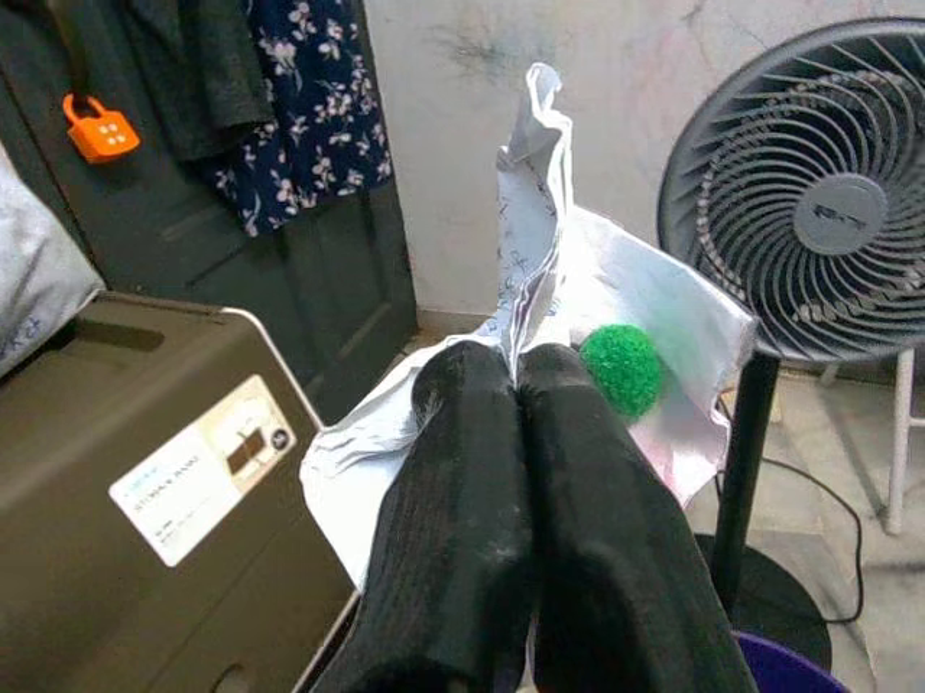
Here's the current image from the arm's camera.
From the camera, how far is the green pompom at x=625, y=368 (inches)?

4.5 in

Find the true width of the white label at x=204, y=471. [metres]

0.051 m

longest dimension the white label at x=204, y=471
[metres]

0.098 m

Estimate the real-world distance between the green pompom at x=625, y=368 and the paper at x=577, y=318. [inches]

0.6 in

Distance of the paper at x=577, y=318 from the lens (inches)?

4.8 in

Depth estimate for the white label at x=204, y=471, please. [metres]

0.308 m

